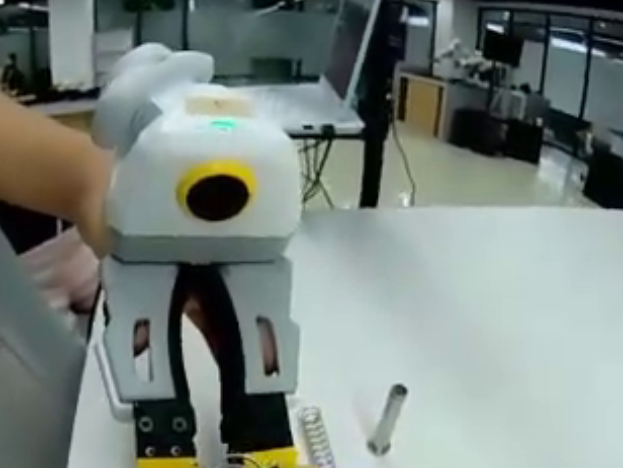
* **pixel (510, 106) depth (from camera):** 5.08m
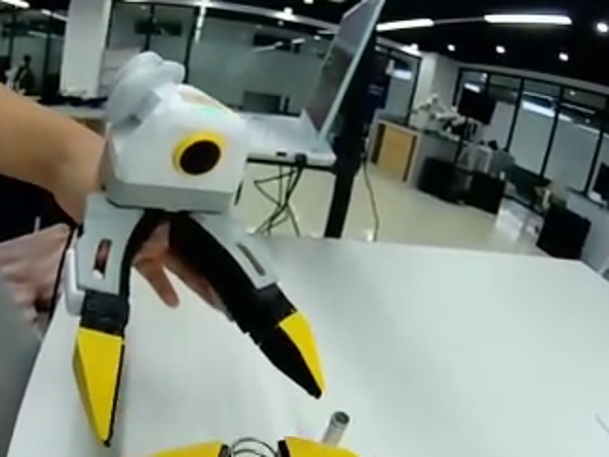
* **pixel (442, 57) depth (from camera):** 6.02m
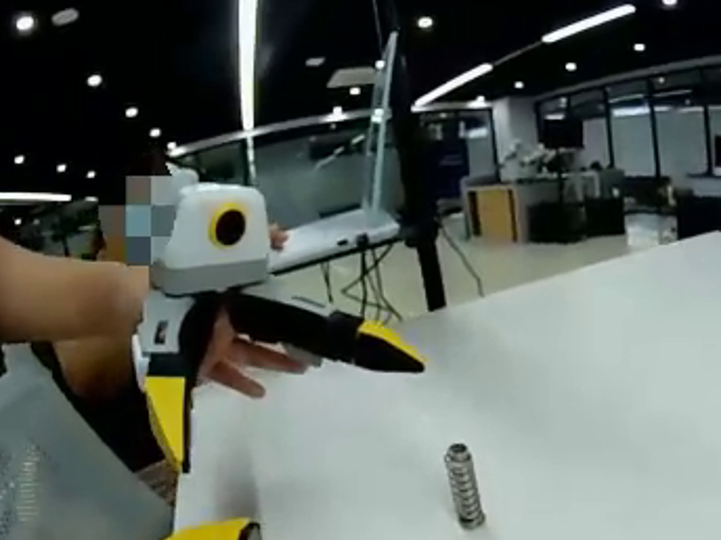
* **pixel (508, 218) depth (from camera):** 5.36m
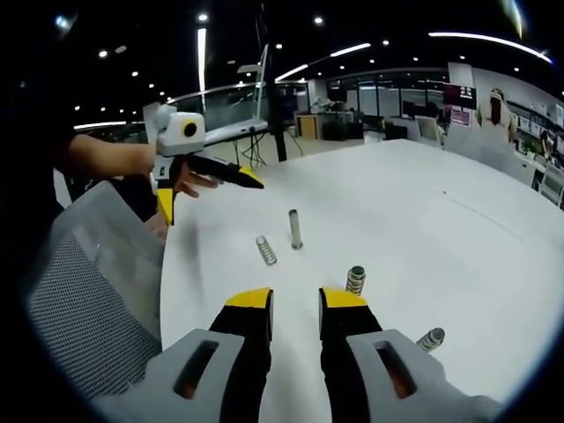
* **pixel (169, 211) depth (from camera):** 0.18m
